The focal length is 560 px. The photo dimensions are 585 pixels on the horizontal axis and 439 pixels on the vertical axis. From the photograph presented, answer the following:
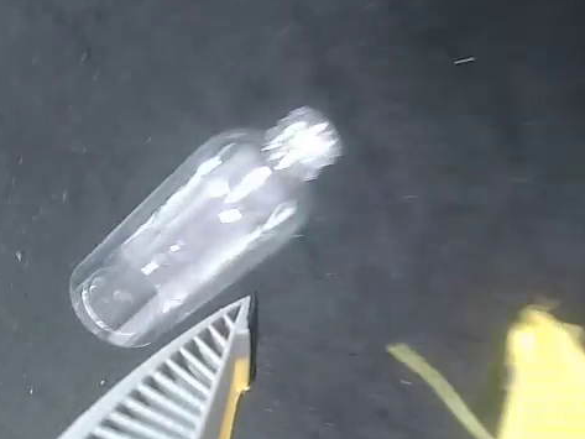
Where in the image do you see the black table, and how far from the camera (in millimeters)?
(528, 132), 171 millimeters

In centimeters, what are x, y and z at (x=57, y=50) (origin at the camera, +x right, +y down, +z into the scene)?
(-9.4, -6.8, 23.4)

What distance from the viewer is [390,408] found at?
0.221 m

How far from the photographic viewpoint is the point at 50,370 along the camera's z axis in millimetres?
301

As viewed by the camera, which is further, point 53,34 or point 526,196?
point 53,34

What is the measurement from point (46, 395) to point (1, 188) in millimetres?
116

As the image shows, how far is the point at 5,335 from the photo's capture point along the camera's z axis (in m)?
0.308

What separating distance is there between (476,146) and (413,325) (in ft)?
0.229

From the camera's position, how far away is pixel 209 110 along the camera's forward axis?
211mm

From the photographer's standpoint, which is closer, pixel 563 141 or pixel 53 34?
pixel 563 141

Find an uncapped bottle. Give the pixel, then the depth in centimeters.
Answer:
(199, 225), 23.1 centimeters

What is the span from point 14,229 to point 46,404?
0.103m

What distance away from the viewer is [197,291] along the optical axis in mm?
242

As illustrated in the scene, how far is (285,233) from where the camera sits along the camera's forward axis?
8.48 inches

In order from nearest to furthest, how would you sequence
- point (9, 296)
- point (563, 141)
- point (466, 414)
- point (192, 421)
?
point (192, 421)
point (563, 141)
point (466, 414)
point (9, 296)

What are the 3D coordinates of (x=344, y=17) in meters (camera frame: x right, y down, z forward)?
(0.017, -0.064, 0.181)

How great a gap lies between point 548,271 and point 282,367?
11.4 cm

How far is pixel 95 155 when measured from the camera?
0.243 m

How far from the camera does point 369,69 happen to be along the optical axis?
18.3 cm
